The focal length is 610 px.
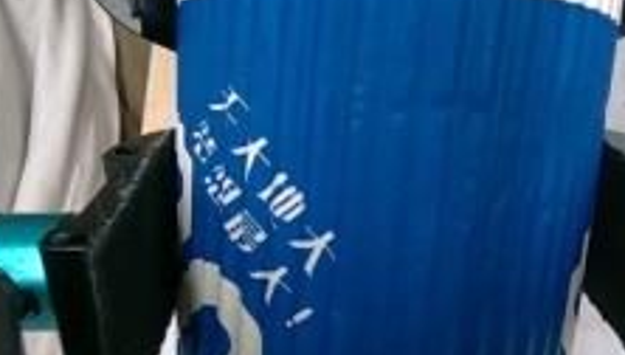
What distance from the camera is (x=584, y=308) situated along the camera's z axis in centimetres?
20.1

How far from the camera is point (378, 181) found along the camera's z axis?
0.210 feet

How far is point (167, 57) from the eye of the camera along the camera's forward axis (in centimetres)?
24.7

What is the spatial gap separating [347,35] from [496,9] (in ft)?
0.051

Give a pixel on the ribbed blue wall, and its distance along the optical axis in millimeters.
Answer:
(395, 215), 64 millimeters

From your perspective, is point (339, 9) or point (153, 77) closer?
point (339, 9)

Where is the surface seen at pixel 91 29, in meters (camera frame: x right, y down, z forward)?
(-0.119, -0.080, 0.337)

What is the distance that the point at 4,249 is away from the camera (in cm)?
7.9

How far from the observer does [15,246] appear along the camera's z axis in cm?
7.9

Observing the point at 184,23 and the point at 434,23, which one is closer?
the point at 434,23

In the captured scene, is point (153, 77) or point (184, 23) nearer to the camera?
point (184, 23)

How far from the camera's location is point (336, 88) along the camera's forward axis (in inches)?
2.53

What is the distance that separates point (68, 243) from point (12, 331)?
1.2 centimetres

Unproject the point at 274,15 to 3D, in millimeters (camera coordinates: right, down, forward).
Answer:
(-4, -17, 66)

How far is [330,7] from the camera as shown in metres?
0.064

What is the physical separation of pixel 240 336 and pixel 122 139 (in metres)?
0.283

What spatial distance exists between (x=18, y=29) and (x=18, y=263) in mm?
276

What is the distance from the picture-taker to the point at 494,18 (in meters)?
0.063
